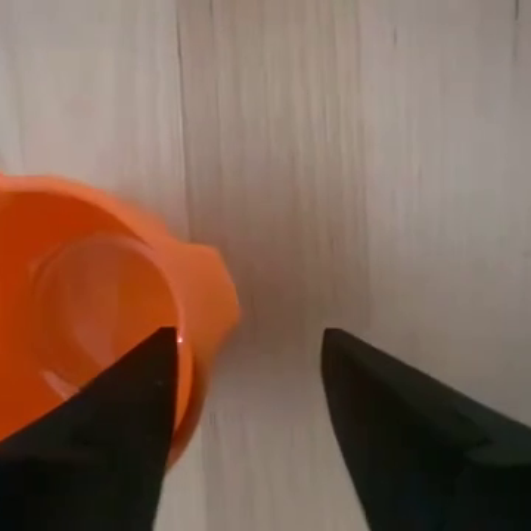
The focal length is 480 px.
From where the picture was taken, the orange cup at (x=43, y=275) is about thirteen centimetres away.
